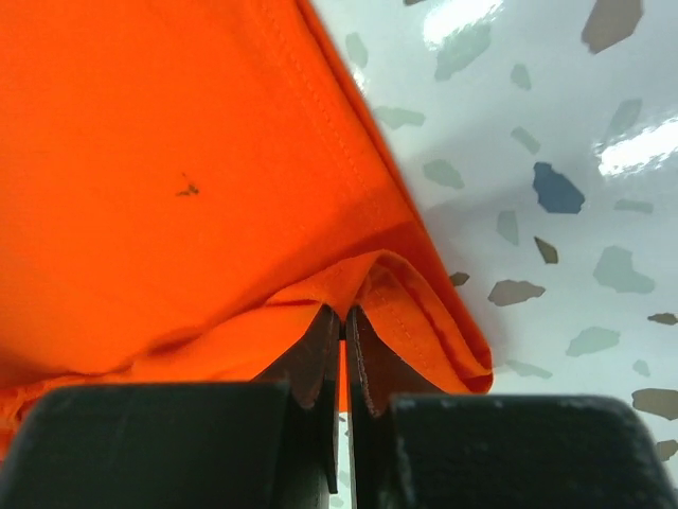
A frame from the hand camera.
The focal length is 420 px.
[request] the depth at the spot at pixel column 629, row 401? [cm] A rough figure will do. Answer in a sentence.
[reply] The z-distance from the camera to the spot at pixel column 629, row 401 is 17 cm.
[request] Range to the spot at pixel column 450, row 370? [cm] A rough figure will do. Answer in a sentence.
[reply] Measured from the camera, the spot at pixel column 450, row 370 is 17 cm away.
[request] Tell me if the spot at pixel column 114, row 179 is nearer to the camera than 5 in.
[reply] No.
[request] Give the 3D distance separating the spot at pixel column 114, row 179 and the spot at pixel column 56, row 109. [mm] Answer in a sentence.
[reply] The estimated distance from the spot at pixel column 56, row 109 to the spot at pixel column 114, row 179 is 43 mm.
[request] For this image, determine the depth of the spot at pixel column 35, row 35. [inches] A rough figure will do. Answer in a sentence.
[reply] The distance between the lens and the spot at pixel column 35, row 35 is 8 in.
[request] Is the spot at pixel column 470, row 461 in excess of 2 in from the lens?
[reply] No.
